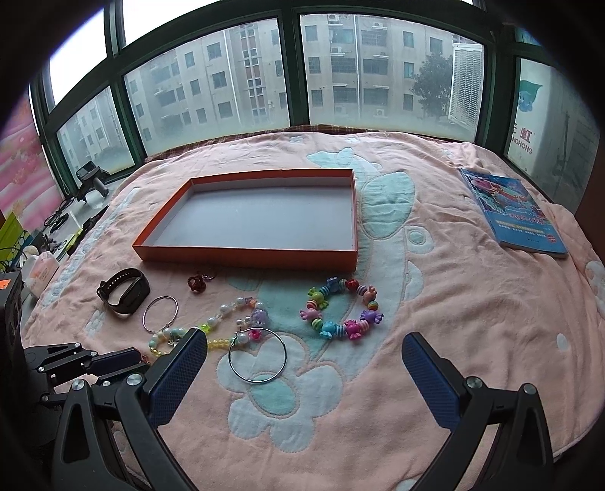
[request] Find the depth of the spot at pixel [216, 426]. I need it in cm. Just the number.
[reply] 13.7
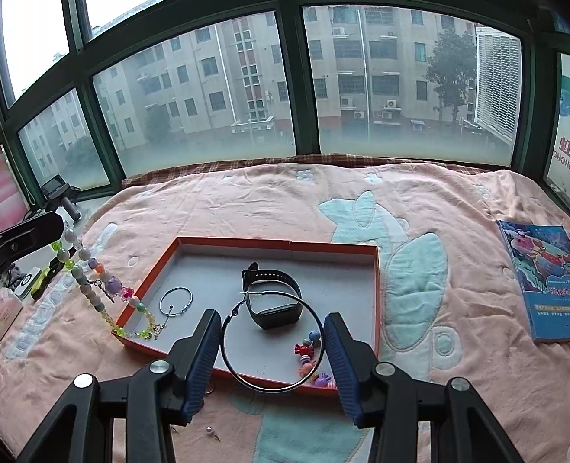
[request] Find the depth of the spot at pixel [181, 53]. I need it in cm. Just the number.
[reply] 50.7
